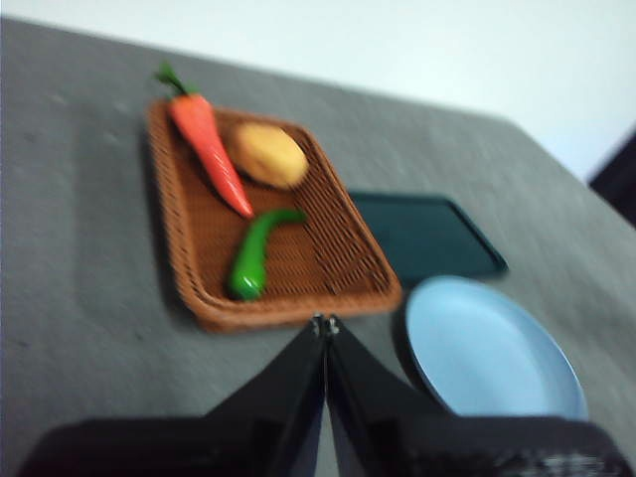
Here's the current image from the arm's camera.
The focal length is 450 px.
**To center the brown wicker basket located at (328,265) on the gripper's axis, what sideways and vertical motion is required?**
right by 0.3 centimetres, then down by 11.3 centimetres

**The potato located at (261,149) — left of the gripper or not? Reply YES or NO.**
YES

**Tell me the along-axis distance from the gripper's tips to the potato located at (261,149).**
36.5 centimetres

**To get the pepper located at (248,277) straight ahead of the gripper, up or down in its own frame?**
down

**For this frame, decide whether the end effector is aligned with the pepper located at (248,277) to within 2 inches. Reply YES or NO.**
NO

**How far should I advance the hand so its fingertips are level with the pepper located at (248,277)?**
21.6 centimetres

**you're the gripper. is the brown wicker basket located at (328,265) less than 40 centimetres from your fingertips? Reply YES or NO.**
YES

